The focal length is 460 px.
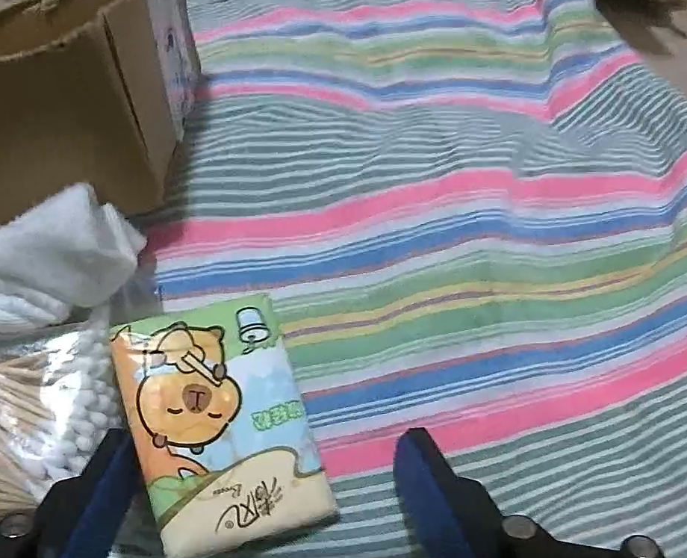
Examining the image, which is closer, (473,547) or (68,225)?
(473,547)

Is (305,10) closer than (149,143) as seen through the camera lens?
No

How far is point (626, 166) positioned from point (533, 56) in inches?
4.43

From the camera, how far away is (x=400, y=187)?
16.7 cm

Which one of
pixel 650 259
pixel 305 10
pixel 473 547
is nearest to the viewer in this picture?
pixel 473 547

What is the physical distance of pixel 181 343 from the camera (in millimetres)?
111

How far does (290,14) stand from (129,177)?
192mm

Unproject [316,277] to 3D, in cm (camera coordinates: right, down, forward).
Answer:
(-0.9, -0.1, 15.0)

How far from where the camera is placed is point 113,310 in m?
0.124

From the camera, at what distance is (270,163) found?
0.177 m

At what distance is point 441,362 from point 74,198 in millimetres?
117

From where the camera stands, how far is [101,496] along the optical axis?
0.259ft

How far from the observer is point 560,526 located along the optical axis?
11.3cm

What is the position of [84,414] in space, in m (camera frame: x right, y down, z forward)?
(-0.068, 0.036, 0.105)

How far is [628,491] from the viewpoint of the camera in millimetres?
118

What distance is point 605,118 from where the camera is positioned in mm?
221

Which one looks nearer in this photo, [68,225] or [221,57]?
[68,225]

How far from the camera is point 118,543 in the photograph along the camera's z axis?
10.4cm

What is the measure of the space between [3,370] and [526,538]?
14.1cm

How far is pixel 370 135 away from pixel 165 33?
0.093 metres

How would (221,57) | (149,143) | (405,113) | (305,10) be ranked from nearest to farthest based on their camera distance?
(149,143), (405,113), (221,57), (305,10)

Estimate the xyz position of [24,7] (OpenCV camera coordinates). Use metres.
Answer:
(-0.157, -0.150, 0.167)

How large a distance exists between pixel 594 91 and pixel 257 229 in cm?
22.3
